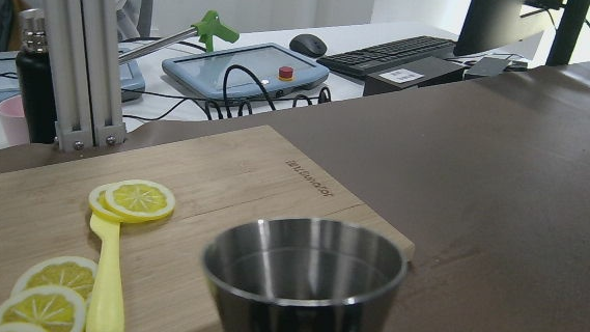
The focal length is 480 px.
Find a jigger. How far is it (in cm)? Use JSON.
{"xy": [303, 287], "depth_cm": 13.5}
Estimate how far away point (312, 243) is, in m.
0.135
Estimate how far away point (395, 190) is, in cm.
48.9
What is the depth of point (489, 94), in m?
0.755
